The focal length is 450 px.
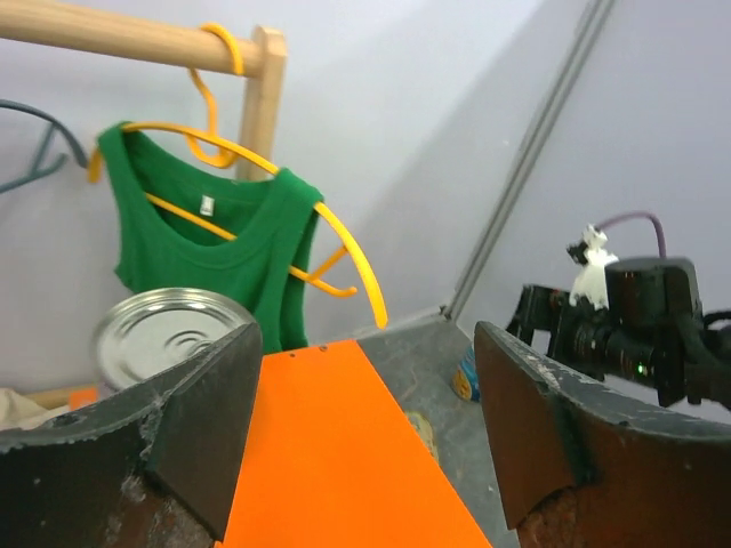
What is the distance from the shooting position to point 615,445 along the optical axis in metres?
0.063

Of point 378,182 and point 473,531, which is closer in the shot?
point 473,531

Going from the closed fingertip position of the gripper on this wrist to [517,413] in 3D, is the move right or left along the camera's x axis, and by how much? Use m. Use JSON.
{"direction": "right", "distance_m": 0.037}

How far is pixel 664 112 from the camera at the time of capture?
720 mm

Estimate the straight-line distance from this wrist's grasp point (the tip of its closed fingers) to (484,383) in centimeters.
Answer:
4.2

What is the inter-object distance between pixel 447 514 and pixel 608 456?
29.4cm

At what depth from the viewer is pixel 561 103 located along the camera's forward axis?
2.791 feet

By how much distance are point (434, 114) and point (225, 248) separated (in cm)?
45.9

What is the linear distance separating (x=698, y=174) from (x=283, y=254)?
68.3cm

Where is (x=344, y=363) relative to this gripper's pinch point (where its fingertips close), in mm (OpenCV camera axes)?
(-23, 64, 261)

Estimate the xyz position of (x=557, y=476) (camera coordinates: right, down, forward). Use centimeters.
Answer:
(3.4, 3.8, 8.2)

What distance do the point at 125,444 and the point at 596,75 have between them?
93.6 centimetres

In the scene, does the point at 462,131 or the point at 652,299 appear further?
the point at 462,131

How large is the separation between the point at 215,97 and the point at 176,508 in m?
0.517

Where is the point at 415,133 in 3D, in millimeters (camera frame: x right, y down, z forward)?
(70, -228, 725)

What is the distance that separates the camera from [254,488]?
0.971 feet

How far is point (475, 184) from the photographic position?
2.947 feet

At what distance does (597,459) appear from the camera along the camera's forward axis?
6.7 cm

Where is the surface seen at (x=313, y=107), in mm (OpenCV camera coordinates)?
(-79, -221, 596)

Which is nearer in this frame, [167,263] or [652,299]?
[652,299]

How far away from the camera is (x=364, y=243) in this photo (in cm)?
81.1

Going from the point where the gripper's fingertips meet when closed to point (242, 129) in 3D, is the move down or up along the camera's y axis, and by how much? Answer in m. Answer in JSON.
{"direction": "up", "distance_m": 0.149}

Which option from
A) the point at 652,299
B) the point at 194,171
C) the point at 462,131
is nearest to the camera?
the point at 652,299

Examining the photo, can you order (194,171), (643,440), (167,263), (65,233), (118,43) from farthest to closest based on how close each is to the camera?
(65,233) > (167,263) > (194,171) > (118,43) > (643,440)

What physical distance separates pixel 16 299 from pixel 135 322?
0.426 m

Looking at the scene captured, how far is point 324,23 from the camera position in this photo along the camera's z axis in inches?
21.17

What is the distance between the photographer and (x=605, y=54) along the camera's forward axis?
780 millimetres
